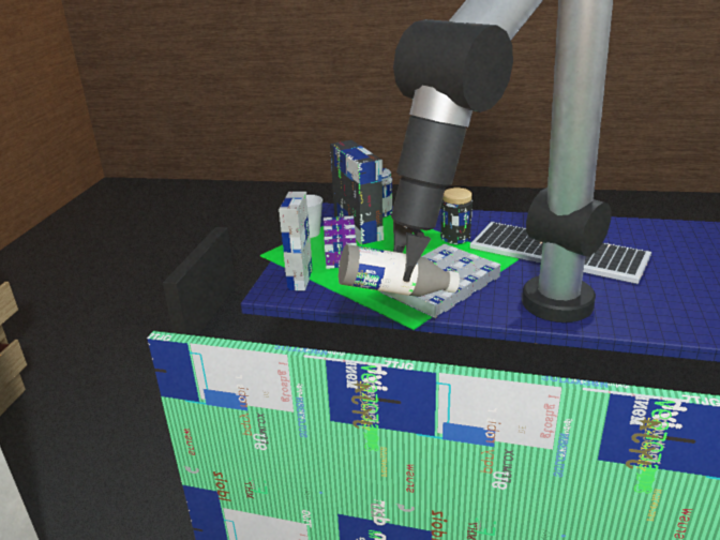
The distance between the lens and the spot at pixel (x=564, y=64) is 1.03 m.
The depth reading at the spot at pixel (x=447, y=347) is 2.68 m.
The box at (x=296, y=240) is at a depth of 1.31 m.
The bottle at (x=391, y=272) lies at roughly 0.86 m from the camera.
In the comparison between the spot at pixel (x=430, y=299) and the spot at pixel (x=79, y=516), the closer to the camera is the spot at pixel (x=430, y=299).
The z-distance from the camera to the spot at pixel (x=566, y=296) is 1.24 m.
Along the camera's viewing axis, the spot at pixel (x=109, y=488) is 2.06 m out.
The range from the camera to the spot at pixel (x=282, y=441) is 1.04 m.
